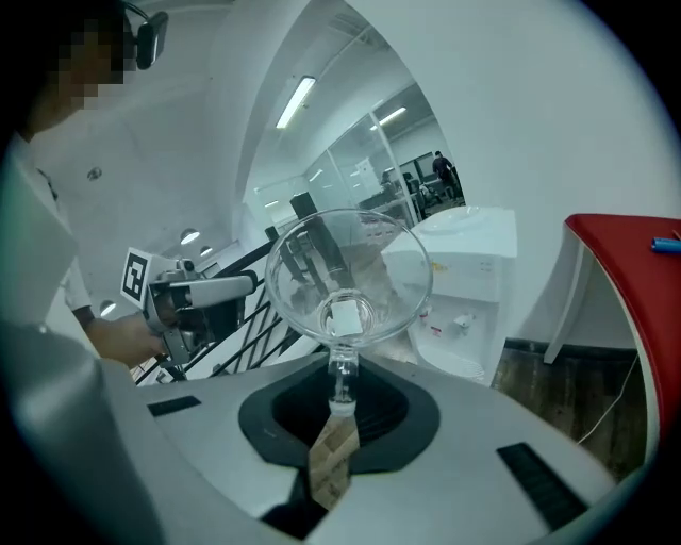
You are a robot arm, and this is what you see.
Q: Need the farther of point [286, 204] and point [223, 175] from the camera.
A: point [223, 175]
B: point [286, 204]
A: B
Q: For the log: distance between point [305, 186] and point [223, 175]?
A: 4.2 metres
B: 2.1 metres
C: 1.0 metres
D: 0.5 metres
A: B
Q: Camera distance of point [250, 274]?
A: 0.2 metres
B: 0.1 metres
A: A
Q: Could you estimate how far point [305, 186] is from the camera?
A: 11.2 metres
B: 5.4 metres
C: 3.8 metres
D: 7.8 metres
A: C
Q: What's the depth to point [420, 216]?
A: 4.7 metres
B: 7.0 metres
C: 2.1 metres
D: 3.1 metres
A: D
